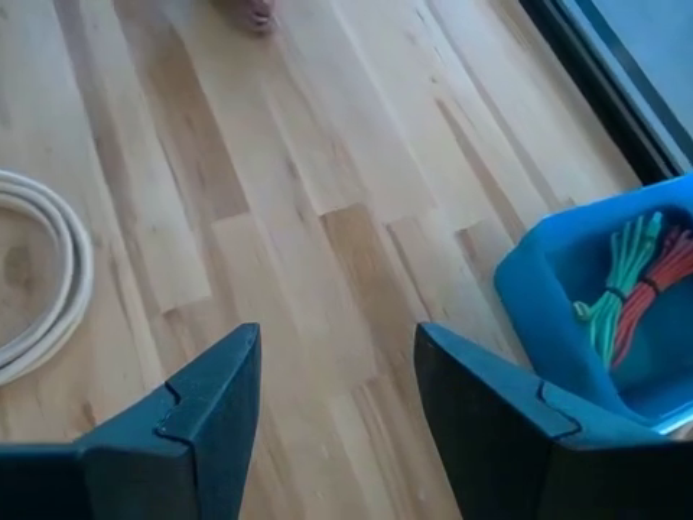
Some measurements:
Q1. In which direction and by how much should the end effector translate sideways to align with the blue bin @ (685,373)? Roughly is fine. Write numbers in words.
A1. Two hundred fifty-five millimetres to the right.

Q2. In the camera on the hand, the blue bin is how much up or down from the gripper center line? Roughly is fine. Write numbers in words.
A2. One hundred twenty-nine millimetres down.

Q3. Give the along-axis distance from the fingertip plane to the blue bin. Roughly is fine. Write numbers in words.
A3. One hundred seventy-eight millimetres.

